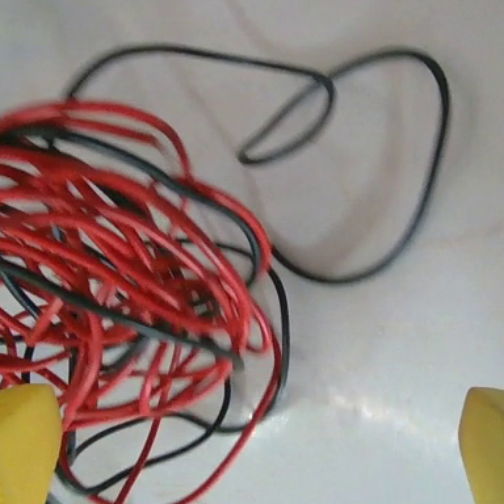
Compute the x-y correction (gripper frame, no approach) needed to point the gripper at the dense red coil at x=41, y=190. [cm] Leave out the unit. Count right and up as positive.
[-5.2, 2.5]
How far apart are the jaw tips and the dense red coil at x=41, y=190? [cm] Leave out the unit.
7.2
